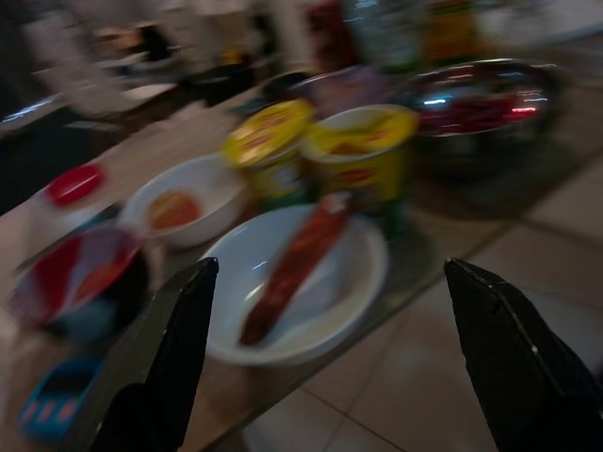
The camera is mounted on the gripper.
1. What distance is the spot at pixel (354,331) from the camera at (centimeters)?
27.7 cm
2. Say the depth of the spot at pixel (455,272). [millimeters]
96 mm
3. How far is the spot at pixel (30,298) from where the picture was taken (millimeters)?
335 mm
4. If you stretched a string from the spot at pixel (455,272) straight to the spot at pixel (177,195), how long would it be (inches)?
15.1 in
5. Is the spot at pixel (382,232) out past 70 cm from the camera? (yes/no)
no
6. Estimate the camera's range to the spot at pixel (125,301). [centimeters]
31.5 cm
